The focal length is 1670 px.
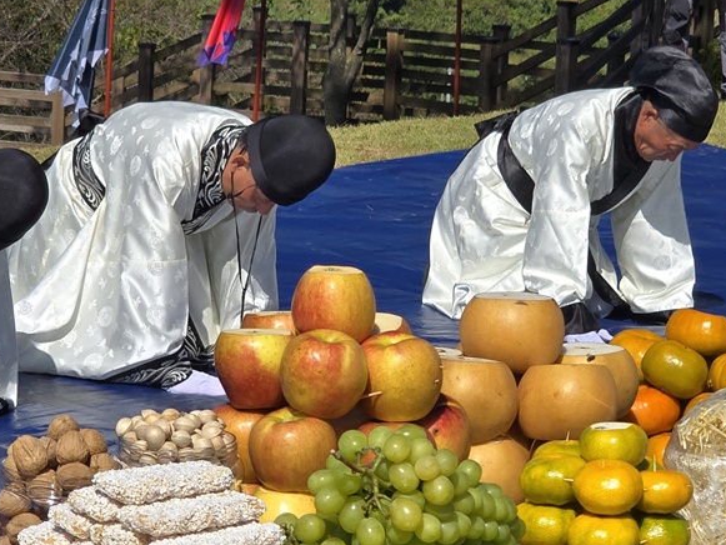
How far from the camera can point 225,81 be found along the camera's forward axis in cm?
1958

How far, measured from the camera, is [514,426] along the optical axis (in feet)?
10.7

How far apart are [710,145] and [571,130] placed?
499cm

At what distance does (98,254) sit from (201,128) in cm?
61

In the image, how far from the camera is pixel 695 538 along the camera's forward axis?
117 inches

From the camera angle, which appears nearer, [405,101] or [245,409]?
[245,409]

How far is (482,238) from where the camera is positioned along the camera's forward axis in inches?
276

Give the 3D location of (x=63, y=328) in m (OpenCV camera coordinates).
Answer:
(-1.07, 0.20, 6.01)

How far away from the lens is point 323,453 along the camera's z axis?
9.36 feet

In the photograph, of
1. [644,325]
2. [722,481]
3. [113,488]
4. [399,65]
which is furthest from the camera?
[399,65]

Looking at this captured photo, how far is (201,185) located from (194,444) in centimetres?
325

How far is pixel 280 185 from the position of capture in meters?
5.52

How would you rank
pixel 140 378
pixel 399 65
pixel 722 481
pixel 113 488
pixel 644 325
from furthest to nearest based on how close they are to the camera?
pixel 399 65 > pixel 644 325 > pixel 140 378 > pixel 722 481 > pixel 113 488

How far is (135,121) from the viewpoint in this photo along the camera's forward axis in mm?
6031

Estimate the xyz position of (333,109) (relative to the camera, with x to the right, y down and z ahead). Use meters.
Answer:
(-0.34, -1.87, 19.21)

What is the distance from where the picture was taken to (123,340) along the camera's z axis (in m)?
5.84

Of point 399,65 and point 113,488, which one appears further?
point 399,65

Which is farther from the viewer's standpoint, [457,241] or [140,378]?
[457,241]

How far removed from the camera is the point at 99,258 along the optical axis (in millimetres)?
6037

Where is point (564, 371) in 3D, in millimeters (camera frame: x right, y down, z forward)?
(379, 187, 3141)

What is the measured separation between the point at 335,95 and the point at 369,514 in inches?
663

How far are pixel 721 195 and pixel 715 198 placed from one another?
0.08 meters

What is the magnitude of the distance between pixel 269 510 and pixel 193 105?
3.66 metres
